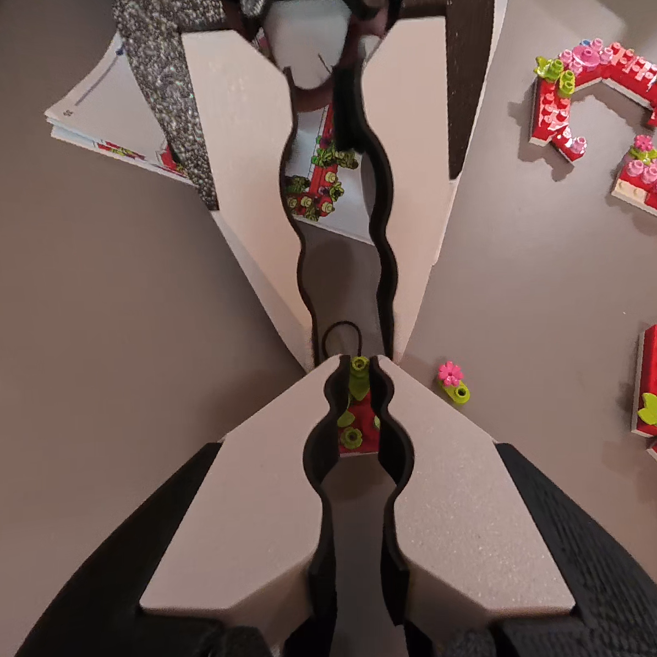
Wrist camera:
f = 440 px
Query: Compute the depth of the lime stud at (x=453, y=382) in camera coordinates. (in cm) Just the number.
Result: 16.5
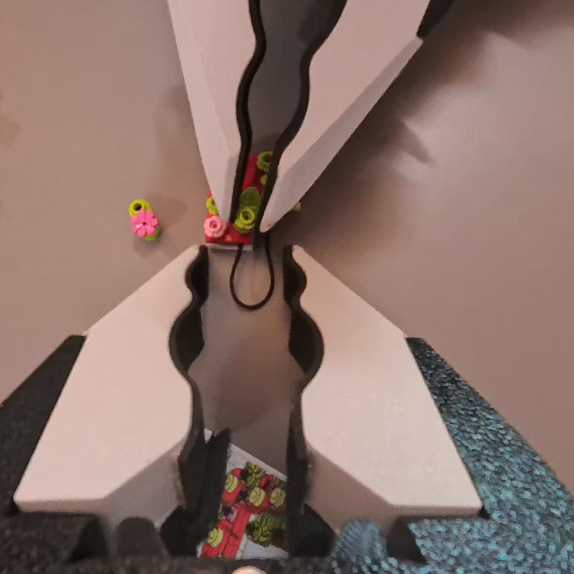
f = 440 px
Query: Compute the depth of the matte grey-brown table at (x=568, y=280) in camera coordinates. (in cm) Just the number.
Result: 15.6
